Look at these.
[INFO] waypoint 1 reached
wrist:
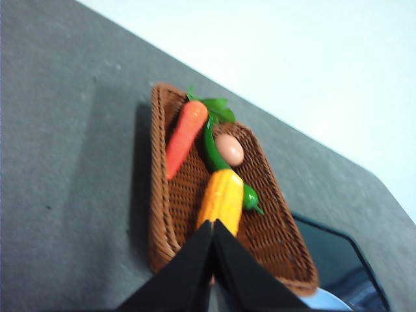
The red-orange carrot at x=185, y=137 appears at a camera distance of 38.4 centimetres.
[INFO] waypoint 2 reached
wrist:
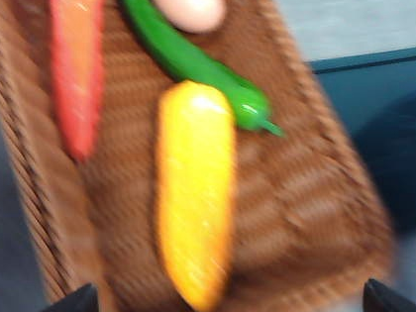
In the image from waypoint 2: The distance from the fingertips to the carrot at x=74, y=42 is 22.0 centimetres.
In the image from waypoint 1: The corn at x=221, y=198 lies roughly 20.7 centimetres from the fingertips.
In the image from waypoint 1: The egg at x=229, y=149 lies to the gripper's right.
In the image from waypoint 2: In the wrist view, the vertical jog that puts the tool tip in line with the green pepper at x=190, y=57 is 4.4 centimetres up.
